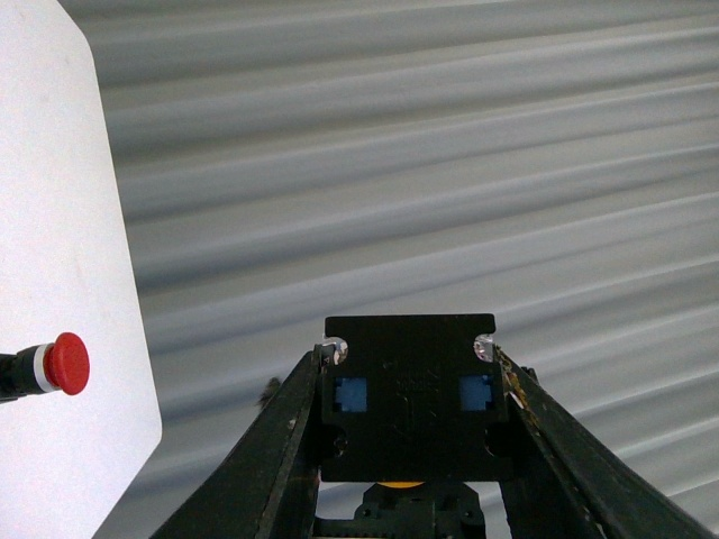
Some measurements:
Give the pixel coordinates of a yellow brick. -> not in view
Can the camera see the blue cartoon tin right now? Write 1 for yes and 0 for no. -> 0
